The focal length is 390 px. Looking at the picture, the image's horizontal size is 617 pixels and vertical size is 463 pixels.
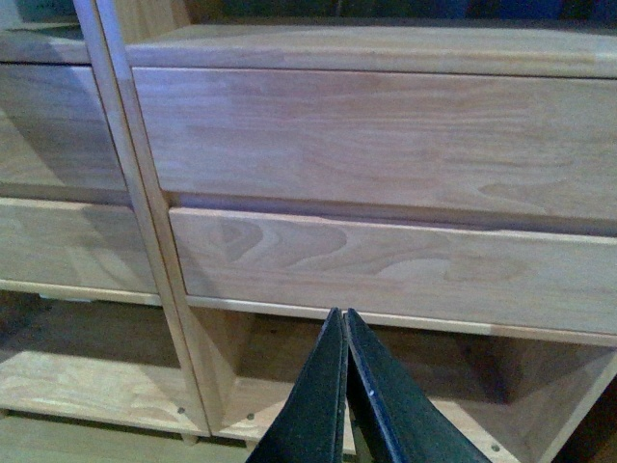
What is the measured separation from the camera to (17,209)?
46.9 centimetres

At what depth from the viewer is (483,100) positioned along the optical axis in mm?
325

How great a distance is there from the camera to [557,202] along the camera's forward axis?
1.219 ft

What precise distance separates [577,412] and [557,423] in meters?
0.06

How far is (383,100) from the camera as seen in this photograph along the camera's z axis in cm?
33.6

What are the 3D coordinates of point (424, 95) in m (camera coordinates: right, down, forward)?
(0.100, -0.121, 0.329)

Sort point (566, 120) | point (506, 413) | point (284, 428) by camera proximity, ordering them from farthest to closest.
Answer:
1. point (506, 413)
2. point (566, 120)
3. point (284, 428)

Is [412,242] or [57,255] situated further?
[57,255]

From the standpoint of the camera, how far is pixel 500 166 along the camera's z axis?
1.173 ft

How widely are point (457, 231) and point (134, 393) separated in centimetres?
76.8

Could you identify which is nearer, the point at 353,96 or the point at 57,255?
the point at 353,96

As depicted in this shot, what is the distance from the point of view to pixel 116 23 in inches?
13.06

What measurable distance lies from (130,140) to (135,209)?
0.286 feet

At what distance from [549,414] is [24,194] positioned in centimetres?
86.0

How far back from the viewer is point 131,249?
485 mm

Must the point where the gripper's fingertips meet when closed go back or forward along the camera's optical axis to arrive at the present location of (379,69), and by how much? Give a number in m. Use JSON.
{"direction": "forward", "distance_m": 0.223}

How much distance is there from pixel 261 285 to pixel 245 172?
0.16 m

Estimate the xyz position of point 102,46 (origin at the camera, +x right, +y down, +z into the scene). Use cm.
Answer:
(-18.5, -17.0, 34.1)

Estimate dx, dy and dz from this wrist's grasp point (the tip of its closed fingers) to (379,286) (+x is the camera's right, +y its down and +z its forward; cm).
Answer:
(7.8, 3.9, 36.5)

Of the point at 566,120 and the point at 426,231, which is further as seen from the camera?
the point at 426,231

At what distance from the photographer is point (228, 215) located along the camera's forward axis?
1.429 ft

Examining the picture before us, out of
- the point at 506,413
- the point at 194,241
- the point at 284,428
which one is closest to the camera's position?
the point at 284,428

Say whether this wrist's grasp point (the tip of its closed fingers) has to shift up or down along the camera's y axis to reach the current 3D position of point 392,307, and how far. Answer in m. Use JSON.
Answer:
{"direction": "down", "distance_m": 0.067}

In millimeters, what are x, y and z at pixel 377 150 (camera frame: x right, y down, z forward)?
(65, -80, 363)

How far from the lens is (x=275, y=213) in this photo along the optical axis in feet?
1.42

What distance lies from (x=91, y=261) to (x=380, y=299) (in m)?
0.38

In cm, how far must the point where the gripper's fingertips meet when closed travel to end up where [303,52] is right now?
28.7
